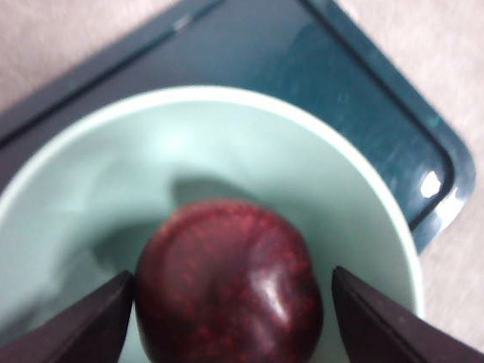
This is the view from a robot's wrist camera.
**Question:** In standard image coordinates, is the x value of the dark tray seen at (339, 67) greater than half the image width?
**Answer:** Yes

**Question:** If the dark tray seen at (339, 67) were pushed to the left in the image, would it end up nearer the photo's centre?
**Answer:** Yes

